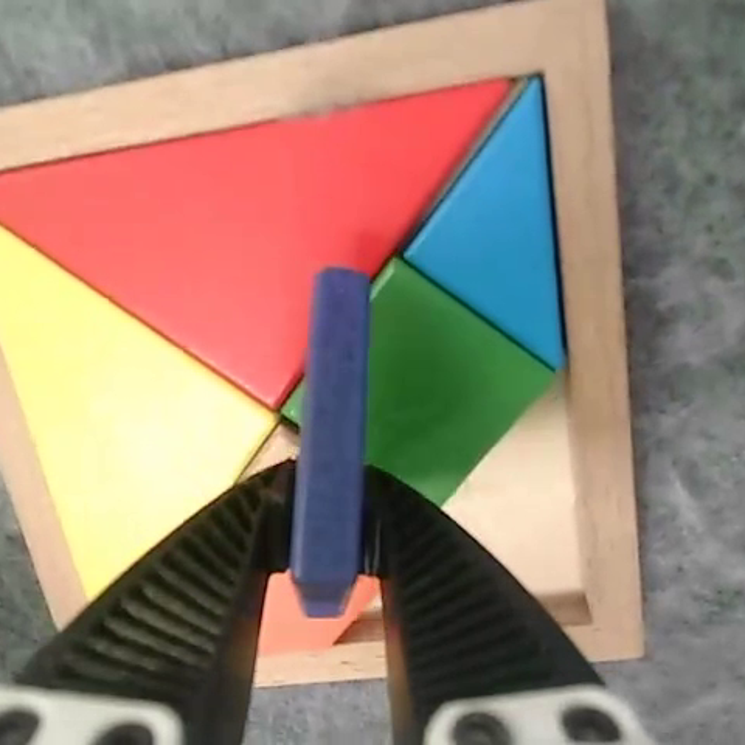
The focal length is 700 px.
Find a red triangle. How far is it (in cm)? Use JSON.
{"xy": [235, 233], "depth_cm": 12.3}
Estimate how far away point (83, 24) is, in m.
0.13
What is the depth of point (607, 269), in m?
0.12
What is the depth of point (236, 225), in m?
0.12
